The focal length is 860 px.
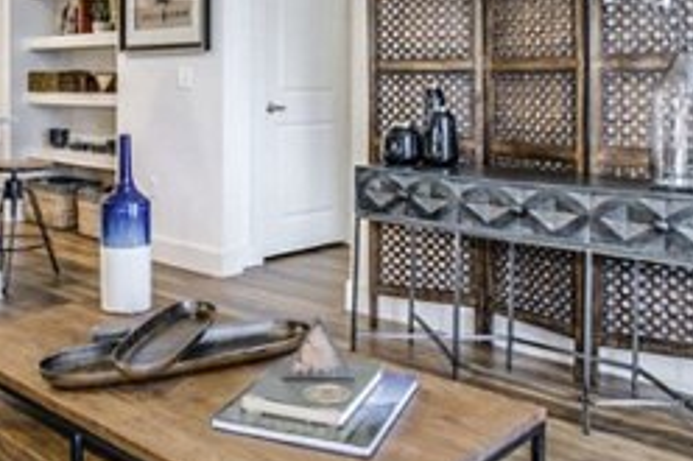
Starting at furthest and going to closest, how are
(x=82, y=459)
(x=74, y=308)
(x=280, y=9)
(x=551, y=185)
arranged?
(x=280, y=9) > (x=551, y=185) > (x=74, y=308) > (x=82, y=459)

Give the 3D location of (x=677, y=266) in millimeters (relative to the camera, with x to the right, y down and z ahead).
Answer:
(1069, 101, 2988)

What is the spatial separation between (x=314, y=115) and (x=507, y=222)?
2506 mm

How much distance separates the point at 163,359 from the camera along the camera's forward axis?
75.4 inches

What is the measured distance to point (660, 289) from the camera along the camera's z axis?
316cm

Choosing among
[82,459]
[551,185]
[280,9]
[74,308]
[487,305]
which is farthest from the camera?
[280,9]

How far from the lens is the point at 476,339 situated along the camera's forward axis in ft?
11.8

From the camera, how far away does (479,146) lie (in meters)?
3.53

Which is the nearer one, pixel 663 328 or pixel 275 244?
pixel 663 328

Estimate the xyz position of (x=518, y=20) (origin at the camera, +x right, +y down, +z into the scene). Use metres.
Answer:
(0.67, -0.83, 3.37)

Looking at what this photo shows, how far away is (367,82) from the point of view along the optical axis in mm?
3893

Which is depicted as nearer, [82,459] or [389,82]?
[82,459]

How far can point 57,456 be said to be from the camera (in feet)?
6.26

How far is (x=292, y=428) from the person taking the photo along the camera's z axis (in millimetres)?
1622

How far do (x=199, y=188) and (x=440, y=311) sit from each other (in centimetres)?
173

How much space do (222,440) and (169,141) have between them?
367 centimetres

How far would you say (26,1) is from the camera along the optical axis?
6.34 meters

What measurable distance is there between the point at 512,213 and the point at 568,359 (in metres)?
0.77

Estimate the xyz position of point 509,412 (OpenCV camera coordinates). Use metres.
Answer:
(0.31, 0.35, 1.80)

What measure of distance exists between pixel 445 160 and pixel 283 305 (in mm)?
1263

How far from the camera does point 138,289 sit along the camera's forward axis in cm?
235

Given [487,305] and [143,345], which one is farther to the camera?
[487,305]

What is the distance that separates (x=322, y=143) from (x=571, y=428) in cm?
292
